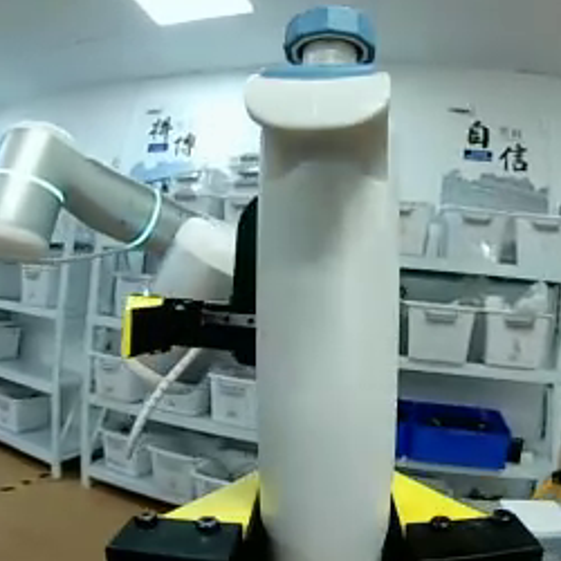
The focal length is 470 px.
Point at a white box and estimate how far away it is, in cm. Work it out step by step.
Location: (440, 328)
Edge pixels: (435, 359), (441, 303)
Span in the image = √((441 - 435)² + (359 - 303)²) = 56 px
Actual span ≈ 22.5 cm
Depth = focal length × actual span / span in the image = 470 × 22.5 / 56 = 188.8 cm
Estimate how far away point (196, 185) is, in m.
2.212
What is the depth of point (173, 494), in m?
2.121
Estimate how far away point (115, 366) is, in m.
2.203
